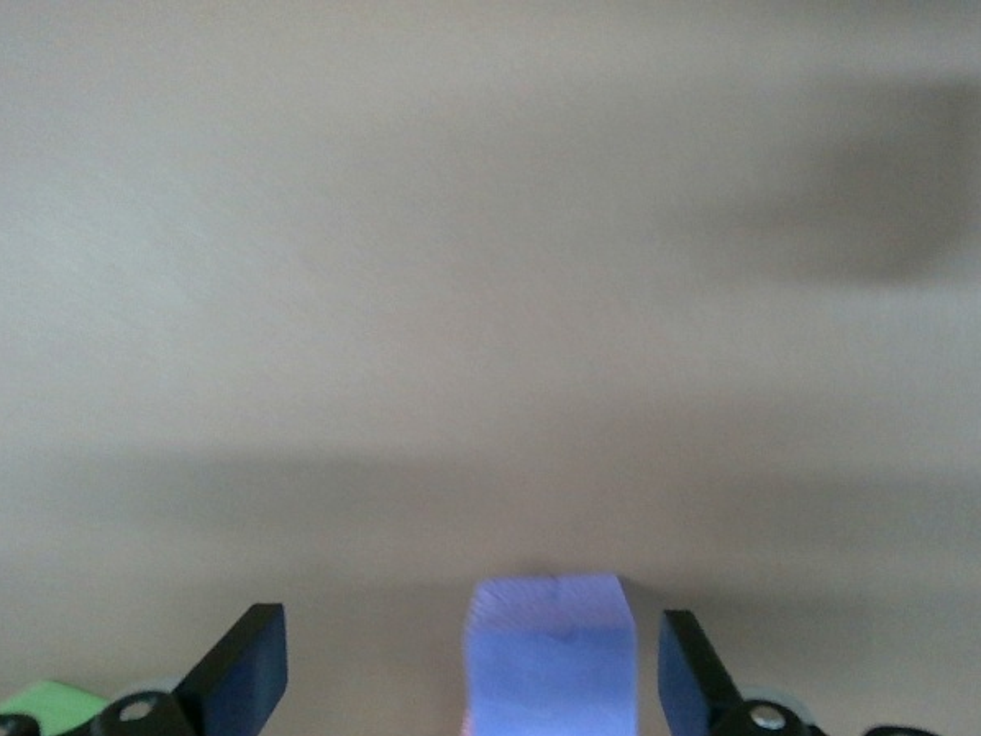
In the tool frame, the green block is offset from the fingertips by 19.0 centimetres to the left, 8.2 centimetres down and 10.6 centimetres forward.
